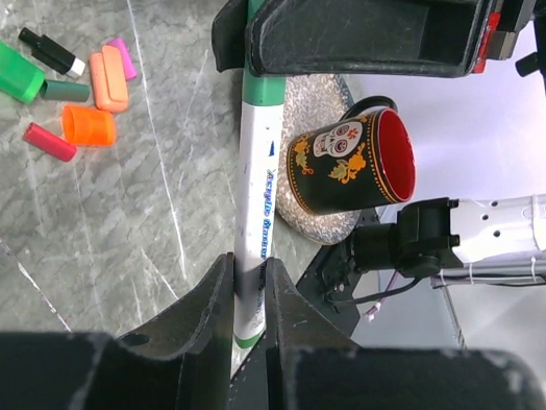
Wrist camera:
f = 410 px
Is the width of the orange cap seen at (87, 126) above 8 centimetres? nope
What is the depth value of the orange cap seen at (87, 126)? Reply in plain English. The orange cap seen at (87, 126) is at a depth of 27.8 centimetres.
